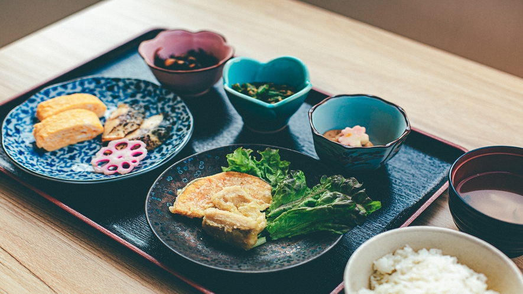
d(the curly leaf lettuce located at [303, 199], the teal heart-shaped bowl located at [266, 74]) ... 18.8 centimetres
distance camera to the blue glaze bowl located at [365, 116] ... 62.1 centimetres
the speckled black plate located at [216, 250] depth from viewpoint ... 51.6 centimetres
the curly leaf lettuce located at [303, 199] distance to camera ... 54.2 centimetres
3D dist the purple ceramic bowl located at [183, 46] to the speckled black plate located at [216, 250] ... 30.5 centimetres
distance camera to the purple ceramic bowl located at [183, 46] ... 73.0 centimetres
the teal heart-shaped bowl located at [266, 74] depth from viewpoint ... 67.5 centimetres
